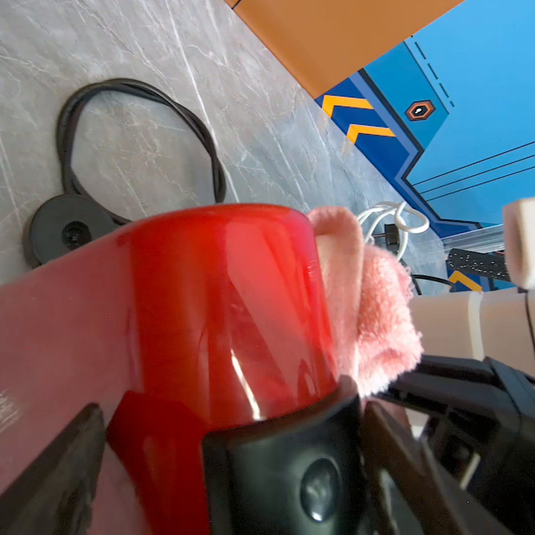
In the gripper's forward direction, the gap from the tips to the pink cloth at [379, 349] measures three centimetres.
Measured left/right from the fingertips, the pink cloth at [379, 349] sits five centimetres right.
